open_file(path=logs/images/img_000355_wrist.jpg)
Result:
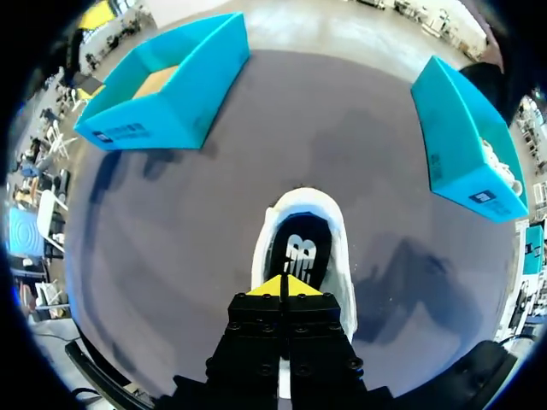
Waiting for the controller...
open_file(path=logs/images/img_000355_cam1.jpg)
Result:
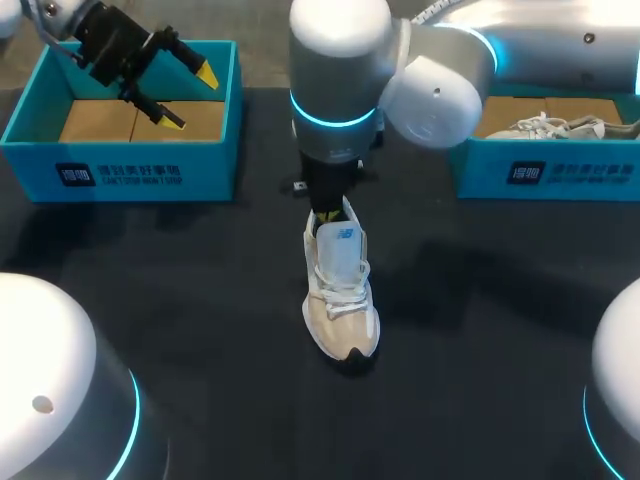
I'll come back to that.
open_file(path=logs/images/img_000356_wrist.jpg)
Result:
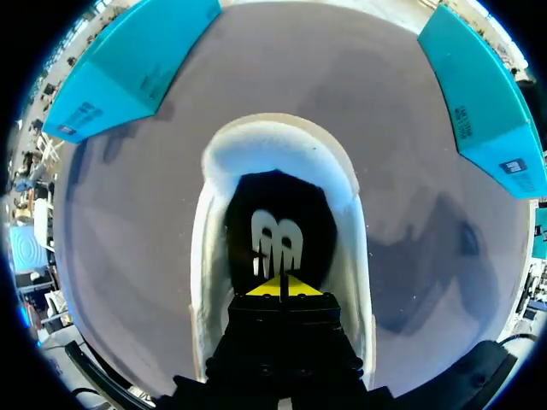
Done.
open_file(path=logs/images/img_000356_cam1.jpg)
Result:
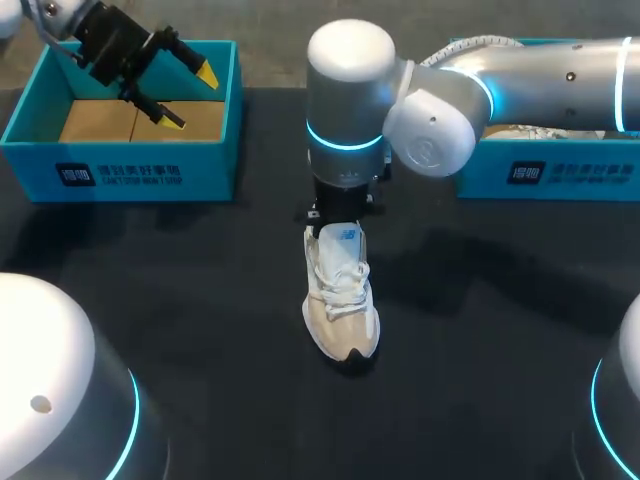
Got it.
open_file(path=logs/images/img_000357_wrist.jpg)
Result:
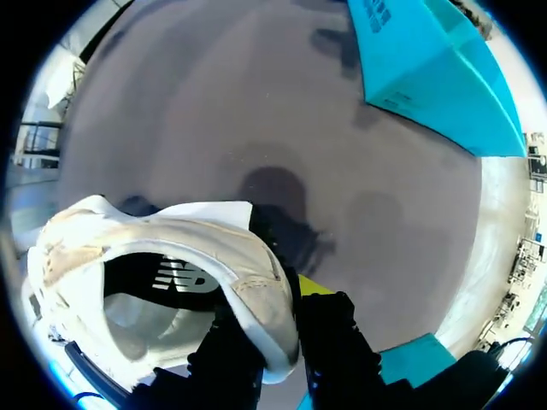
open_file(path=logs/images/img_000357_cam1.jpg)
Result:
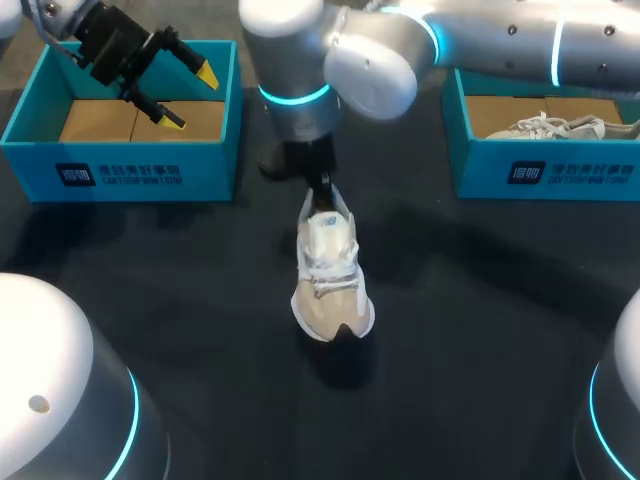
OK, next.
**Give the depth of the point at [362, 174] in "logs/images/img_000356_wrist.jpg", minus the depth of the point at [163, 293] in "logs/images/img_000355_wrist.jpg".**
-6.5 centimeters.

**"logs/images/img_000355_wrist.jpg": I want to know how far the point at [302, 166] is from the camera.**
About 25.9 centimeters.

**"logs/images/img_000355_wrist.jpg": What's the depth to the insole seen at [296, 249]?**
About 16.7 centimeters.

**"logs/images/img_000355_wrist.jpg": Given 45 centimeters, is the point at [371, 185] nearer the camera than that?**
Yes.

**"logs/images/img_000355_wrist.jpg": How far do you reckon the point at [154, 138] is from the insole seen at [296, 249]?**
About 29.6 centimeters.

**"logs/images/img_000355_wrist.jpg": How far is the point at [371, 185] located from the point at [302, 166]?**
About 11.1 centimeters.

